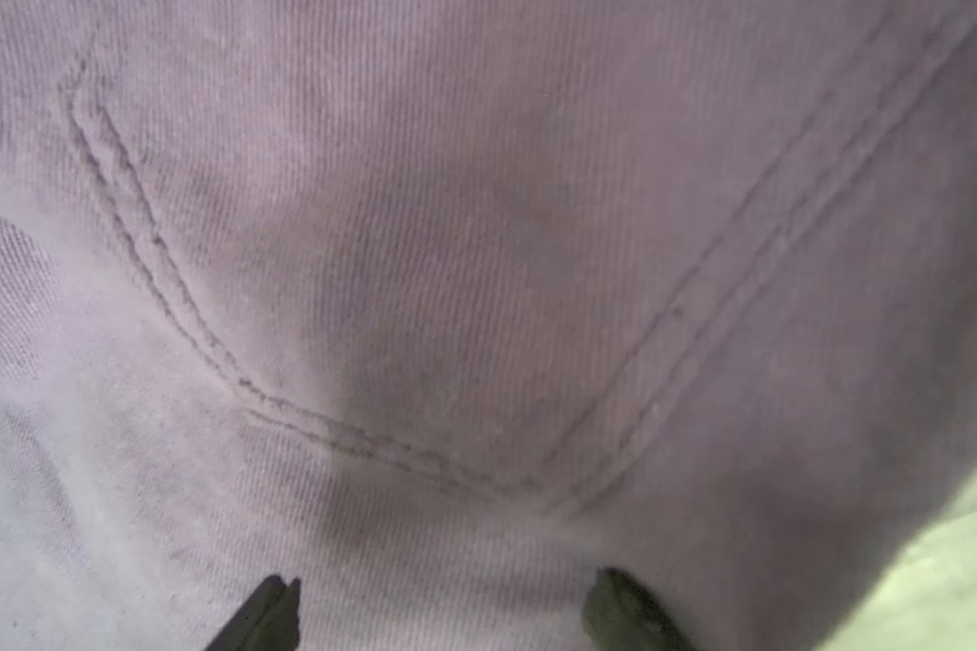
The displacement from the fingertips to the cloth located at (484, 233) in the end-effector frame is 0.007 metres to the right, 0.057 metres up and 0.033 metres forward.
